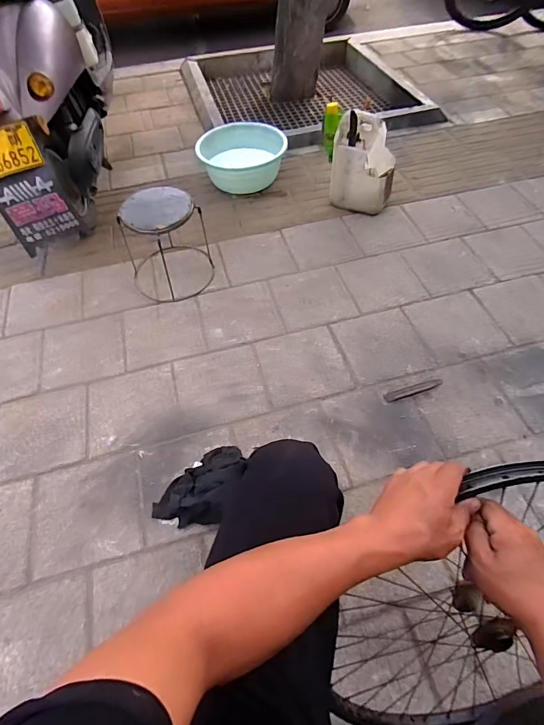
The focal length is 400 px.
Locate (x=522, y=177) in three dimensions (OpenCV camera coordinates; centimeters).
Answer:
(102.2, -76.2, 164.1)

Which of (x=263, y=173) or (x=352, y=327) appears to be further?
(x=263, y=173)

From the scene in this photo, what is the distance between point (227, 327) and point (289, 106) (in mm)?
1546

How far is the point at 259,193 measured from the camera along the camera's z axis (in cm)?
166.3

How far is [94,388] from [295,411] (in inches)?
22.79

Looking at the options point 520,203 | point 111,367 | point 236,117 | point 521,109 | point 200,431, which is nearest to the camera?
point 200,431

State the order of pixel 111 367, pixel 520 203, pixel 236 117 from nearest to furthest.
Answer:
pixel 111 367, pixel 520 203, pixel 236 117

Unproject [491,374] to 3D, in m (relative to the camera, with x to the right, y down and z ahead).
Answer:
(0.625, 0.031, 1.171)

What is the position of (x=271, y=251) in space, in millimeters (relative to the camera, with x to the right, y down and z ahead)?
(-4, -411, 1472)

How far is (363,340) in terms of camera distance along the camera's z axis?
124.4cm

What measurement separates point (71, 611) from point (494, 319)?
1338 mm

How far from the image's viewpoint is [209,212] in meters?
1.587

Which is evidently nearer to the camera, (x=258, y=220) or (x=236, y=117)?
(x=258, y=220)

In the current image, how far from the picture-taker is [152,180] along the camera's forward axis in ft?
5.588

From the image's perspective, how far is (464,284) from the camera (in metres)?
1.333

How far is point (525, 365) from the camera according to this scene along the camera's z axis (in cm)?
118.4

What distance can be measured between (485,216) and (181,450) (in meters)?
1.390

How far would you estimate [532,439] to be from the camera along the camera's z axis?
3.461ft

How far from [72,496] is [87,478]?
0.166 feet

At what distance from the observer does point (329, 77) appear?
233.8 centimetres

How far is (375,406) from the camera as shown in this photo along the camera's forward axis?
111.0 centimetres

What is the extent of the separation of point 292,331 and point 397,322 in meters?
0.330

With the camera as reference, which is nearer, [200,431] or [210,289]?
[200,431]
